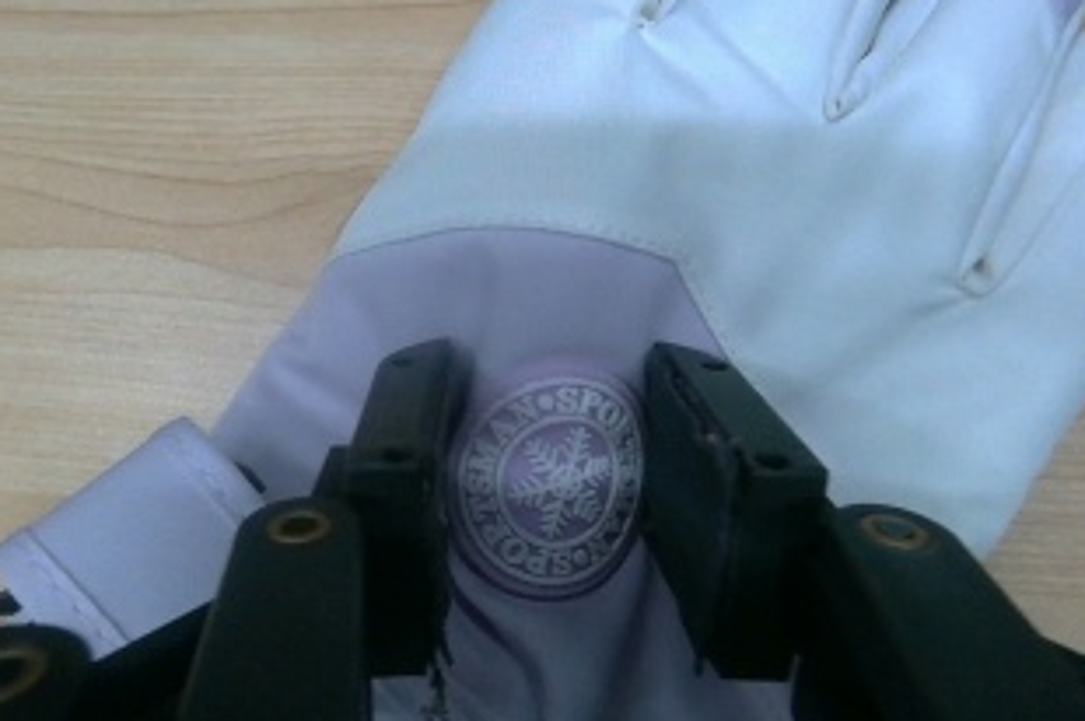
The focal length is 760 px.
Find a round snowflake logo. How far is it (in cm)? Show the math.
Pixel: (551, 488)
Edge pixels: (549, 383), (549, 596)
Size in the image = 596 - 383 = 213 px
Actual size ≈ 2.8 cm
Distance = focal length · actual size / size in the image = 760 · 2.8 / 213 = 10.0 cm
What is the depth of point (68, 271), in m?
0.147
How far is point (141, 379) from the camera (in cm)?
13.8
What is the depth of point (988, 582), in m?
0.062
